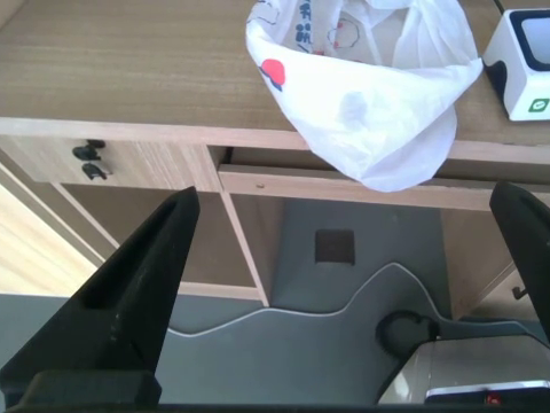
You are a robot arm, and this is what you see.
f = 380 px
[request] Tell me how much more distant the surface at (x=408, y=32) is than the shopping bag located at (x=366, y=93). Measure in mm. Number only.
[reply] 161
[request] Which is at a greater distance from the camera, the scanner located at (x=548, y=52) or the surface at (x=22, y=277)?
[reply] surface at (x=22, y=277)
[request] Does the surface at (x=543, y=131) sit beyond the 700 mm mark from the camera? (Y/N)
[reply] N.
[request] Which one is closer to the lens, the surface at (x=360, y=304) or the surface at (x=454, y=142), in this image?
[reply] surface at (x=454, y=142)
[request] How do the surface at (x=324, y=230) and the surface at (x=384, y=93) compare, which is closer to the camera?
[reply] surface at (x=384, y=93)
[request] Find the real distance, not the image one, between the scanner located at (x=548, y=52) and the surface at (x=22, y=277). Measure in mm. Number only.
[reply] 1159
[request] How far from the surface at (x=360, y=304) is the shopping bag located at (x=366, y=93) (mm)? Number only.
[reply] 794
